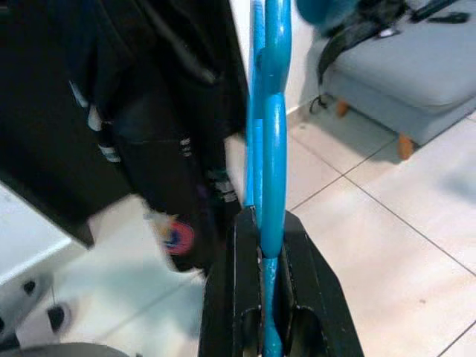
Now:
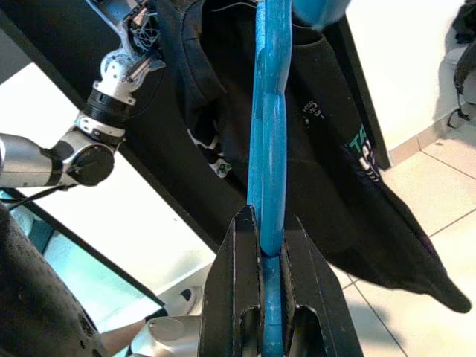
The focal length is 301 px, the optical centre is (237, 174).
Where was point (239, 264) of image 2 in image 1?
on the gripper
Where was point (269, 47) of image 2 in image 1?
moved
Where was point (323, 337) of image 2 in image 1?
on the gripper
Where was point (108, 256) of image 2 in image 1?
out of view
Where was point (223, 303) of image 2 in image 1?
on the gripper
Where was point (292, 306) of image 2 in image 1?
on the gripper
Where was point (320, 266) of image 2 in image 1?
on the gripper
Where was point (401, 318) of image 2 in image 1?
hidden
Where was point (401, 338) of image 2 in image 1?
hidden
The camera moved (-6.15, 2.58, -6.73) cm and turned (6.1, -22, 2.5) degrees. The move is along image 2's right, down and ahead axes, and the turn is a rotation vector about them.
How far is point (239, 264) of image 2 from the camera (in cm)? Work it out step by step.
Match in image 1: it moves with the camera, so can't triangulate
Depth by eye: about 7.5 cm
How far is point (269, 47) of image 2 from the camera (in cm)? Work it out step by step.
Match in image 1: it moved, so can't triangulate
Depth by eye: about 8.1 cm
